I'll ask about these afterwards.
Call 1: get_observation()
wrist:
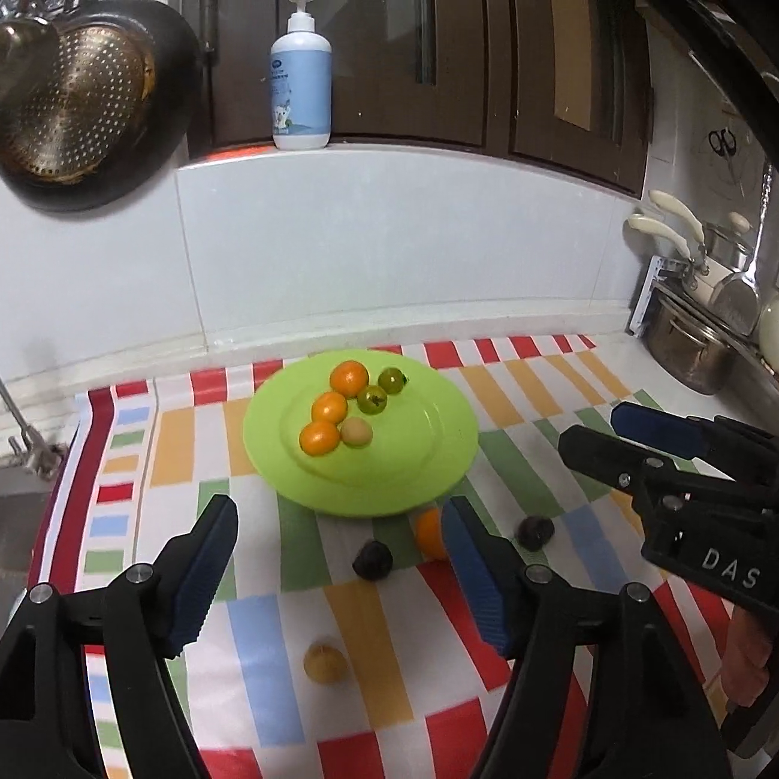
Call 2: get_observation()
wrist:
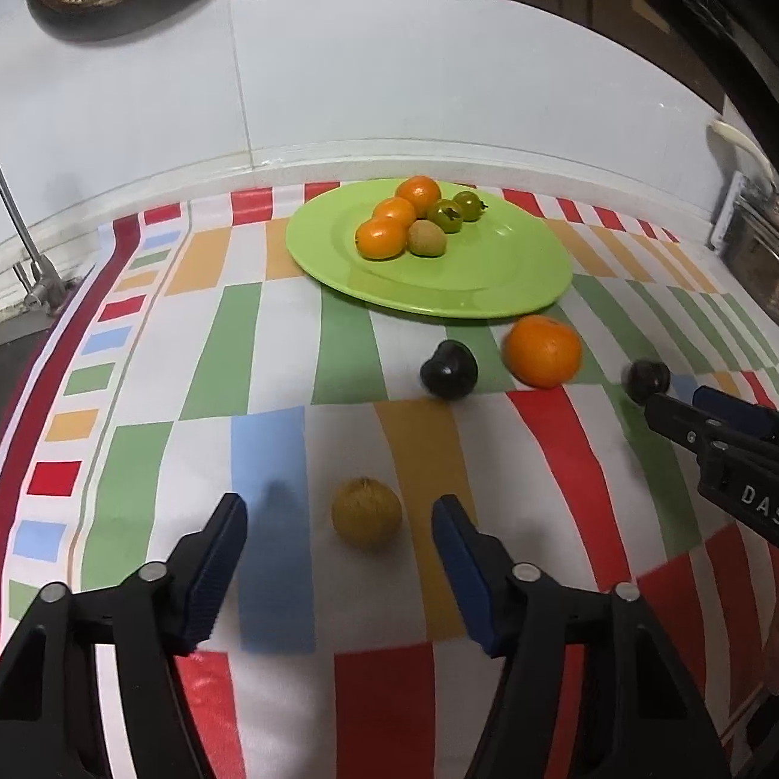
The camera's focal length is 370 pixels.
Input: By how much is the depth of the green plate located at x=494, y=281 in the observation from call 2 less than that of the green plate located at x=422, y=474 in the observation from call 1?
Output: 7.4 centimeters
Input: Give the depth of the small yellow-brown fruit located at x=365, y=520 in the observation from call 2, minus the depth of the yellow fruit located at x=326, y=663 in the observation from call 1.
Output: -5.6 centimeters
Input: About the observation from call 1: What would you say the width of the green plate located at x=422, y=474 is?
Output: 21.7 centimeters
